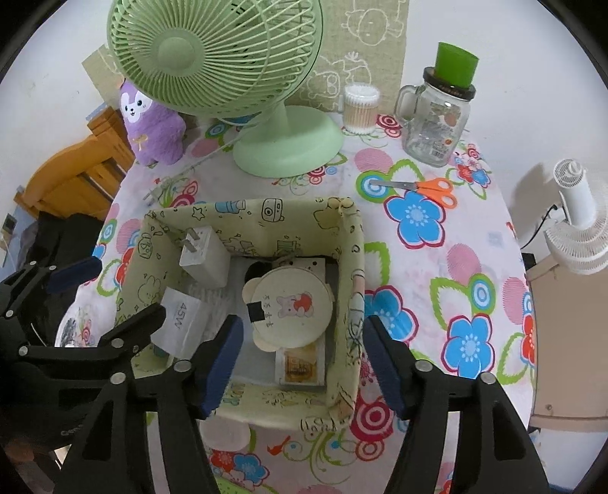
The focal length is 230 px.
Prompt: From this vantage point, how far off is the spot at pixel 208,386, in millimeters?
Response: 66

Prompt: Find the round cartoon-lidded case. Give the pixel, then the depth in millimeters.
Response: 291,308, 199 mm

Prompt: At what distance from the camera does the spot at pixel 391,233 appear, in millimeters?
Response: 259

